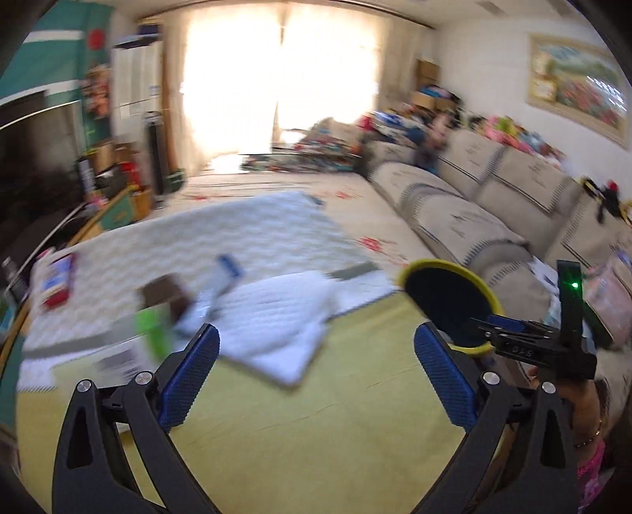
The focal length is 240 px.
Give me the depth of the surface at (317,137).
roughly 259 centimetres
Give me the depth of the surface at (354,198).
roughly 190 centimetres
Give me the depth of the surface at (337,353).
roughly 24 centimetres
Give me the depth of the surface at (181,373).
roughly 7 centimetres
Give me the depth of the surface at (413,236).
roughly 149 centimetres
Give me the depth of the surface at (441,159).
roughly 189 centimetres
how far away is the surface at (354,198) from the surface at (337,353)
roughly 179 centimetres
